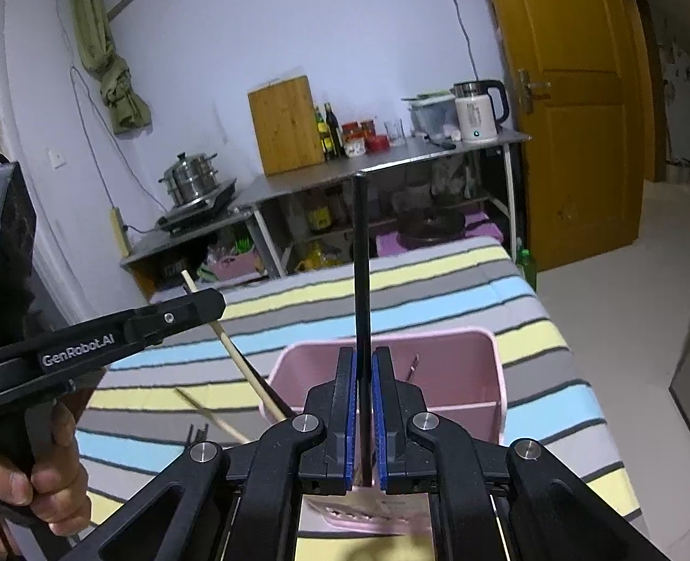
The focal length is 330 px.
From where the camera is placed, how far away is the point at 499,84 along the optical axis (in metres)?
0.950

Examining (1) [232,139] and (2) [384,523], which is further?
(1) [232,139]

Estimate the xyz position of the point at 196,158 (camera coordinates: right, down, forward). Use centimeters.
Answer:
(-66.4, -53.2, 128.0)

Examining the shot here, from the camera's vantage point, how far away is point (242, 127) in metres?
1.470

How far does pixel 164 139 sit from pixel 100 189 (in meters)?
0.476

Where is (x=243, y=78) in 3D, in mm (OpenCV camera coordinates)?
(-509, -985, 1338)

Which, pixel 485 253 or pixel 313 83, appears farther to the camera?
pixel 313 83

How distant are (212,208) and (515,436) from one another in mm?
1286

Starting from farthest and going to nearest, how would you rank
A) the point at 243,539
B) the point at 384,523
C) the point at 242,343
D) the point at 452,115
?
the point at 452,115 > the point at 242,343 > the point at 384,523 > the point at 243,539

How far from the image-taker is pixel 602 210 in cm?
127.7

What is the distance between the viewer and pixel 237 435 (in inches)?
13.19

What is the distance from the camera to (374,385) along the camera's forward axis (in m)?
0.097

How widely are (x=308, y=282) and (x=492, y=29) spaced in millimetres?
1581

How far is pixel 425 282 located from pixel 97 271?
138.8 cm

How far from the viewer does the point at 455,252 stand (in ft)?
1.783

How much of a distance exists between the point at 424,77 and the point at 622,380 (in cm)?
156.3

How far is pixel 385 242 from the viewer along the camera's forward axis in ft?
4.910

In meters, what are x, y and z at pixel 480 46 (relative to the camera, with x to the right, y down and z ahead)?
(0.656, -1.151, 1.213)

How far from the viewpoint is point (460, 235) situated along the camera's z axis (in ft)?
4.183

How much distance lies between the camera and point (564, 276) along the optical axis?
137.8 centimetres

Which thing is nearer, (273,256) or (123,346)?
(123,346)

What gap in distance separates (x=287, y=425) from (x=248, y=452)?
1.3 centimetres

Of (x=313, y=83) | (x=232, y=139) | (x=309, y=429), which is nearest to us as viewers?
(x=309, y=429)
